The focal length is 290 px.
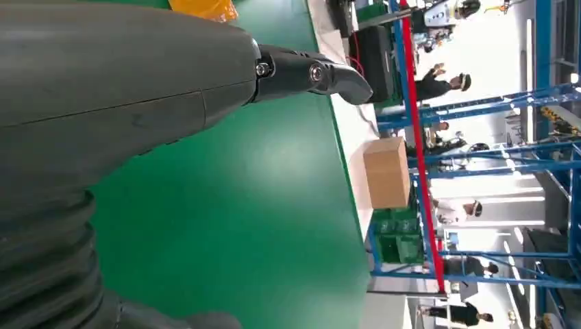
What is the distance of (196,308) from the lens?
0.998 feet

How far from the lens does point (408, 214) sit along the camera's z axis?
9.129 ft

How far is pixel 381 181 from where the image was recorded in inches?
40.86

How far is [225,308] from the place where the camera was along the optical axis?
1.127ft

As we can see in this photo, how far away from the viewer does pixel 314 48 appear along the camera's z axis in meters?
0.692

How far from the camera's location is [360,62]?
3.301 ft

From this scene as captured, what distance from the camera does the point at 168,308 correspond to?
27.5 cm
